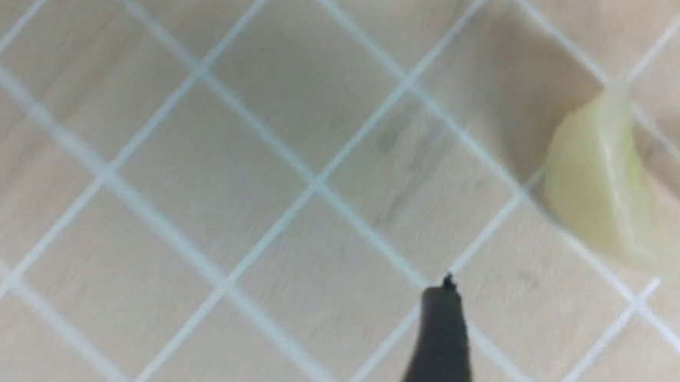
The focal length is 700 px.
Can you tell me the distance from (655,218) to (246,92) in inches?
5.08

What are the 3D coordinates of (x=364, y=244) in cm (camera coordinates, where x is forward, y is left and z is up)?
(21.0, -0.7, -1.6)

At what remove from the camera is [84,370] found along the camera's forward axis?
209 millimetres

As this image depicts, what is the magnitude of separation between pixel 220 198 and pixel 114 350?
5.5 cm

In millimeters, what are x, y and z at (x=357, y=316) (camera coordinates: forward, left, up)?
(211, -5, -38)

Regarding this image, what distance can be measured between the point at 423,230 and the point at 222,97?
72 millimetres

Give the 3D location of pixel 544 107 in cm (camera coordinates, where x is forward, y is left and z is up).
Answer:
(21.0, -6.1, 2.5)

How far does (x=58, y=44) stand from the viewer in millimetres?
205

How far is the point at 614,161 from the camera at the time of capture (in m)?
0.200

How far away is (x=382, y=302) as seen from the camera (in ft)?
0.693

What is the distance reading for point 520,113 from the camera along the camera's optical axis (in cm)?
21.0

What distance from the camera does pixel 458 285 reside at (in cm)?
21.2

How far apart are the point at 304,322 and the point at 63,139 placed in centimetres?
9.0

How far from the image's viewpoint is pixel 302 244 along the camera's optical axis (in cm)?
21.0

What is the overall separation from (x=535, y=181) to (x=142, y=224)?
118 millimetres

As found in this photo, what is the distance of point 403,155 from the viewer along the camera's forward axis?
0.688 feet

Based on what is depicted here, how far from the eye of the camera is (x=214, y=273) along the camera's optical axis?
21.0cm

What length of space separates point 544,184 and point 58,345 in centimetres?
15.2
